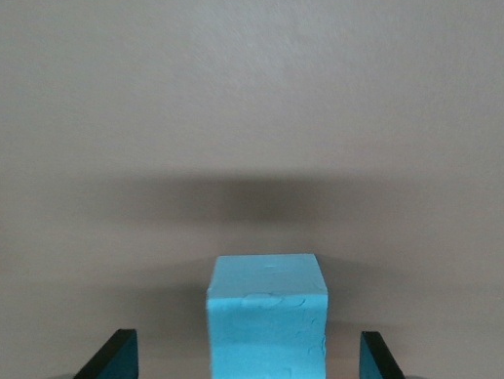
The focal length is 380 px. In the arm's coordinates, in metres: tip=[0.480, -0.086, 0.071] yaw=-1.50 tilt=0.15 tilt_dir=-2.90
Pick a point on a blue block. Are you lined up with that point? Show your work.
Blue block: pixel (265, 300)
Going straight down, the gripper lands at: (251, 316)
Offset right in the image ≈ 0.007 m
Offset up in the image ≈ 0.008 m
Image right, in the arm's axes = (cos(yaw), sin(yaw)) = (cos(-1.50), sin(-1.50)) = (0.071, -0.997)
Image up, in the arm's axes = (-sin(yaw), cos(yaw)) = (0.997, 0.071)
Move = offset right × image right + offset up × image up = 0.007 × (0.071, -0.997) + 0.008 × (0.997, 0.071) = (0.008, -0.006) m
New position = tip + move = (0.480, -0.086) + (0.008, -0.006) = (0.488, -0.092) m
Distance to move = √(0.008² + (-0.006)²) = 0.010 m
Lined up (within 0.02 m)? 0.010 < 0.02, so yes
